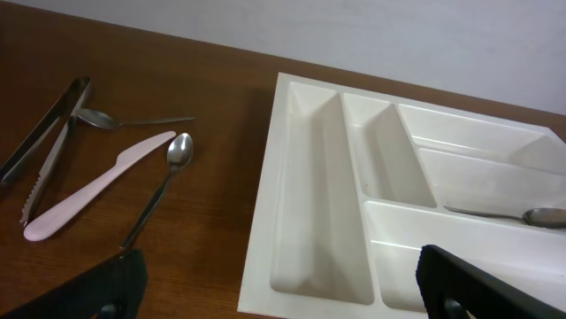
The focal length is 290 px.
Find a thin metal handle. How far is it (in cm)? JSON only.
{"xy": [157, 196], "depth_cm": 27.7}
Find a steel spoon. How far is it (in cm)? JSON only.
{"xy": [541, 217], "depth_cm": 34.4}
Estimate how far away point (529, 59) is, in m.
0.577
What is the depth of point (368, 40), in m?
0.568
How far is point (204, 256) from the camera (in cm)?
24.3
